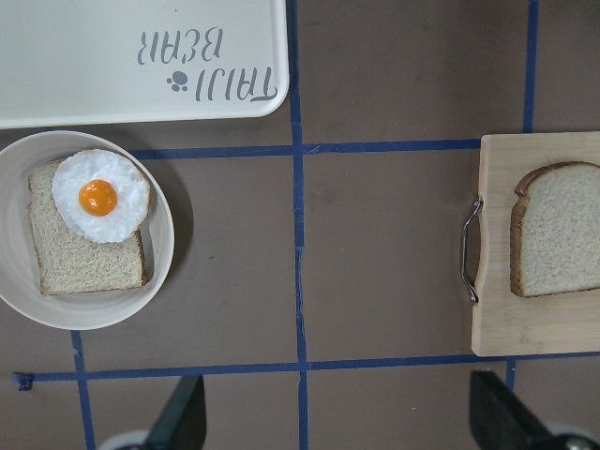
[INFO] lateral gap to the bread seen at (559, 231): 25.2 cm right
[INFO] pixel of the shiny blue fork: no shiny blue fork visible
